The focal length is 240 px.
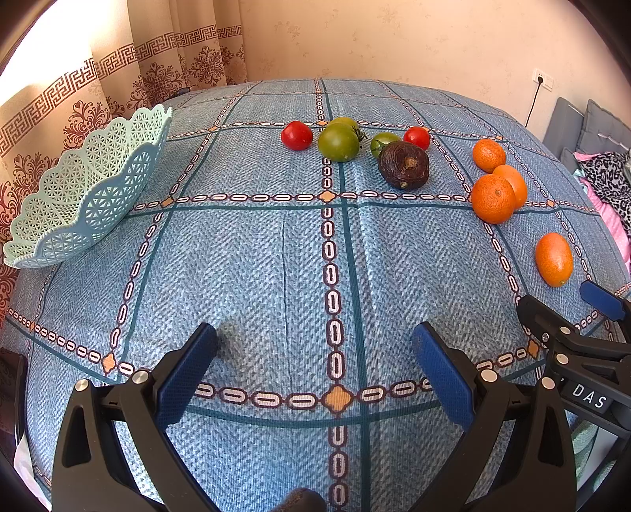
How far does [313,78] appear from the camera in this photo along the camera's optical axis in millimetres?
402

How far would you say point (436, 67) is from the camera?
744 millimetres

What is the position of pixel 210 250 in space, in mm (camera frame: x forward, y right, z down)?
(142, -64, -5)

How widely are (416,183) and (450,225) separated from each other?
0.041 metres

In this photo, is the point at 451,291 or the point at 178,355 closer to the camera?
the point at 178,355

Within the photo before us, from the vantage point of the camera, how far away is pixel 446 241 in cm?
14.5

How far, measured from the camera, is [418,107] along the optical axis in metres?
0.292

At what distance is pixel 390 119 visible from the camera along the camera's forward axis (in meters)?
0.254

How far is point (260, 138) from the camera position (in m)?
0.224

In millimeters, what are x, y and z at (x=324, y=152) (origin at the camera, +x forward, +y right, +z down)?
(188, 10, -88)

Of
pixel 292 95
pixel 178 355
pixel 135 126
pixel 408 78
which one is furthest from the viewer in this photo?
pixel 408 78

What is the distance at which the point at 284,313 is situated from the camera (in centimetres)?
12.1

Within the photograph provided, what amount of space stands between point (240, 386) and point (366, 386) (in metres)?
0.058

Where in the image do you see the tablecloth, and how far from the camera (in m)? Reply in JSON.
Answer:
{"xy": [256, 255], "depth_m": 0.141}

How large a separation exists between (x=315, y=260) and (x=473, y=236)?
11.5 cm

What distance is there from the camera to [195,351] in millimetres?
86

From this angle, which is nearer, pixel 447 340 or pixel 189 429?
pixel 189 429

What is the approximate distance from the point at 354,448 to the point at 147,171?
21.4 centimetres
